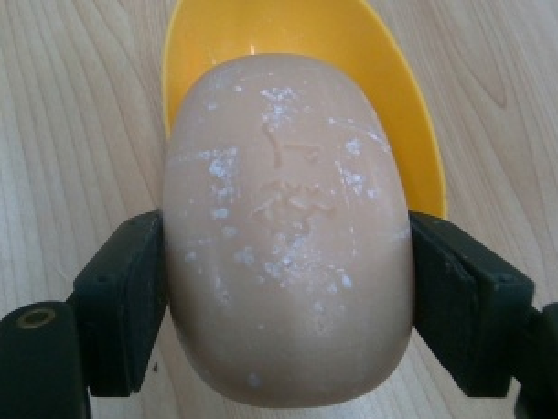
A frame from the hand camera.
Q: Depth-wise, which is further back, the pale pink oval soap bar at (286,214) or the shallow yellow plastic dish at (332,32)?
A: The shallow yellow plastic dish
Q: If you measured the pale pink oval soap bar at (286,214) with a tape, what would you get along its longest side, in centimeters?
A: Roughly 7.4 cm
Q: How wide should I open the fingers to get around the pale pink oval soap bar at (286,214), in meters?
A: Roughly 0.050 m
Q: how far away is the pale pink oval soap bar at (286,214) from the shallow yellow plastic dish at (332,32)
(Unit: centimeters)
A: Roughly 8.6 cm
